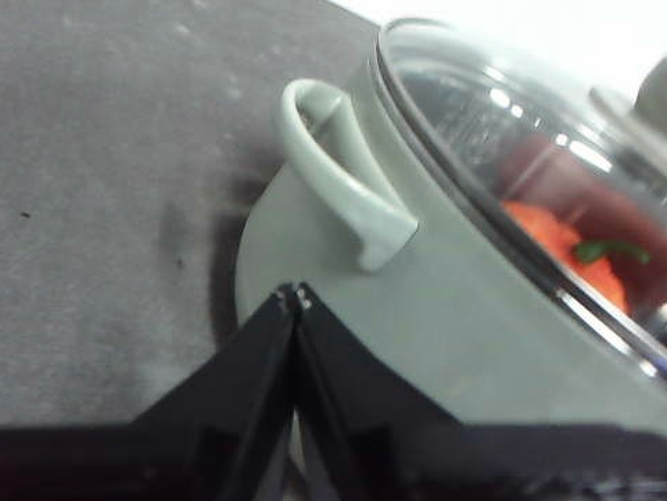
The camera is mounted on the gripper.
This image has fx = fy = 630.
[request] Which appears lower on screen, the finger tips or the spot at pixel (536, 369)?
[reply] In the image, the spot at pixel (536, 369) appears lower than the finger tips.
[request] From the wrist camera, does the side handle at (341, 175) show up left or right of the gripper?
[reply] Right, no doubt.
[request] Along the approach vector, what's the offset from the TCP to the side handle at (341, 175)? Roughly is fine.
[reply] The side handle at (341, 175) is 6 cm ahead.
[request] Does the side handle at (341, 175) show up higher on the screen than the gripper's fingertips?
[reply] Yes.
